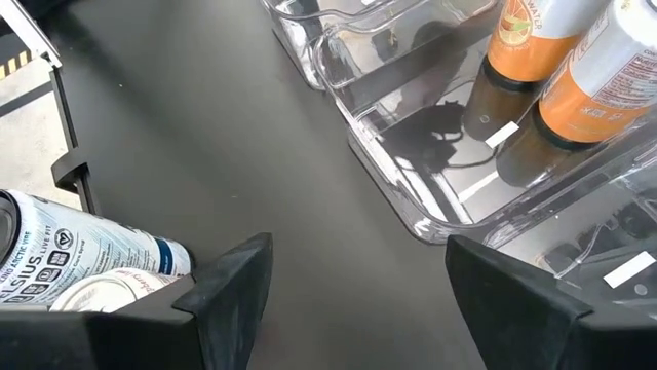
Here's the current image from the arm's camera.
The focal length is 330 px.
Of the two, the spot at column 47, row 59 and the blue-and-white can near column 71, row 252, which one is farther back? The spot at column 47, row 59.
The spot at column 410, row 62 closer than the spot at column 391, row 169? Yes or no? No.
Which lies at a shorter distance from the camera: the spot at column 478, row 43 or the spot at column 162, row 20? The spot at column 478, row 43.
the spot at column 43, row 61 further than 81 centimetres from cam
Yes or no? No.
What is the Euclidean distance between the blue-and-white can near column 71, row 252 and the spot at column 334, row 160? 21.2 centimetres.
How far back from the lens is the spot at column 334, row 160? 32.3 centimetres.
